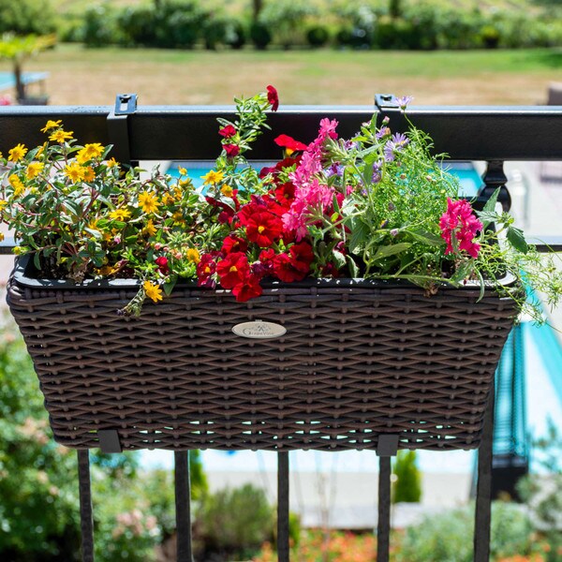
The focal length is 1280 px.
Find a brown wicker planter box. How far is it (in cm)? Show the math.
Location: (262, 379)
Edge pixels: (34, 361), (495, 368)
Span in pixels = sqrt((495 - 34)**2 + (368 - 361)**2) = 461 px
Physical span ~ 55.3 cm
Depth = focal length * physical span / span in pixels = 1280 * 55.3 / 461 = 153.5 cm
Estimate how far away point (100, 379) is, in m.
1.543
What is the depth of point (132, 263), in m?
1.538
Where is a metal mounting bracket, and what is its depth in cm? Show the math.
Location: (121, 127)
Edge pixels: (120, 163), (124, 94)
Span in pixels = sqrt((124 - 120)**2 + (163 - 94)**2) = 69 px
Physical span ~ 9.1 cm
Depth = focal length * physical span / span in pixels = 1280 * 9.1 / 69 = 168.8 cm
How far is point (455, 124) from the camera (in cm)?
168.6
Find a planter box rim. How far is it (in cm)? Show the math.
Location: (33, 281)
Edge pixels: (14, 277), (512, 285)
Span in pixels = sqrt((512 - 14)**2 + (285 - 277)**2) = 498 px
Physical span ~ 58.3 cm
Depth = focal length * physical span / span in pixels = 1280 * 58.3 / 498 = 149.8 cm
